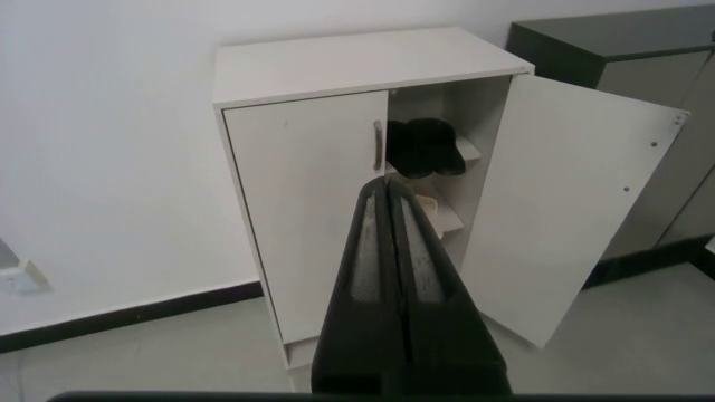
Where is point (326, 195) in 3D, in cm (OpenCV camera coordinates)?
(-4.8, -1.5, 58.4)

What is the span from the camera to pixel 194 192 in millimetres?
815

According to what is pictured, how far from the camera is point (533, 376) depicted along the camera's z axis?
0.930 meters

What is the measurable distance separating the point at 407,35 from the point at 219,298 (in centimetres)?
83.5

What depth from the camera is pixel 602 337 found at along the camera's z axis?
1010 mm

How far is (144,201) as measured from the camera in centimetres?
79.7

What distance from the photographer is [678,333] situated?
102.4 cm

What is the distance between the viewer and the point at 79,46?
1.961 feet

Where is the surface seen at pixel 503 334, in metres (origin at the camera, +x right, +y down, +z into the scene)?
(0.405, 0.357, 1.010)

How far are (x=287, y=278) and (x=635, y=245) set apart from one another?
96.9 cm

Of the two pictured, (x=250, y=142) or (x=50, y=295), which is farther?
(x=50, y=295)

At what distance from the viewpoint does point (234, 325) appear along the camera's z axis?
1.011 meters

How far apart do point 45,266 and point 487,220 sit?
99.0 cm

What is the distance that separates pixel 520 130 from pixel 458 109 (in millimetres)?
197

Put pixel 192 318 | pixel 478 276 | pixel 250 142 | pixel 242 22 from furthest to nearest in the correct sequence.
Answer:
pixel 192 318
pixel 478 276
pixel 242 22
pixel 250 142

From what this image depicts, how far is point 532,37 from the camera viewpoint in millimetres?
719

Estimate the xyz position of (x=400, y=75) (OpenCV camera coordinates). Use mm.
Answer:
(61, -182, 510)

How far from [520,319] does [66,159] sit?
0.993m

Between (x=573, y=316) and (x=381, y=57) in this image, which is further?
(x=573, y=316)

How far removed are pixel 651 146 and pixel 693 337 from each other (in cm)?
87.6

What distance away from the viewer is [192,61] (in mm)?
654

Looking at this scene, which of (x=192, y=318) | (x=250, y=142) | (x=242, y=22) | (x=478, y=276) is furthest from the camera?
(x=192, y=318)

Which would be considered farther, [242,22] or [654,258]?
[654,258]
